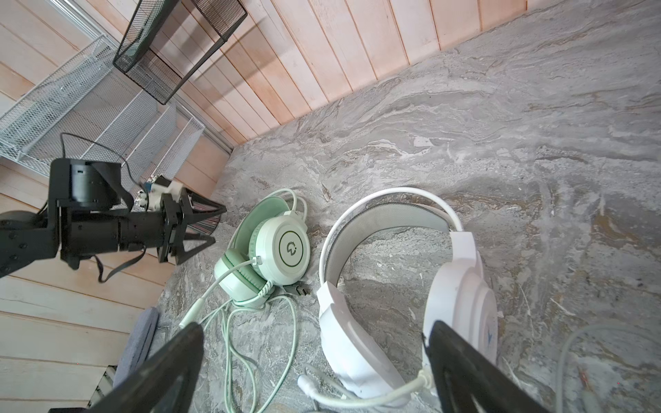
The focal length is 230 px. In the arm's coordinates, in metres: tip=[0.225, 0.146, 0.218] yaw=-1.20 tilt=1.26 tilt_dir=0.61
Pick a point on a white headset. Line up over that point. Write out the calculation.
White headset: pixel (460, 297)
Where the gripper would land: (439, 379)
Error right in the image ≈ 0.050 m
Error up in the image ≈ 0.037 m
Image right, in the arm's axes = (cos(yaw), sin(yaw)) = (cos(-1.20), sin(-1.20)) = (0.362, -0.932)
Image up, in the arm's axes = (-sin(yaw), cos(yaw)) = (0.932, 0.362)
Move = error right · image right + error up · image up = 0.050 · (0.362, -0.932) + 0.037 · (0.932, 0.362) = (0.053, -0.033) m
Goal = tip + move = (0.225, 0.146) + (0.053, -0.033) = (0.278, 0.113) m
Distance to move = √(0.053² + (-0.033)²) = 0.062 m
Already lined up (within 0.02 m)? 0.062 ≥ 0.02, so no
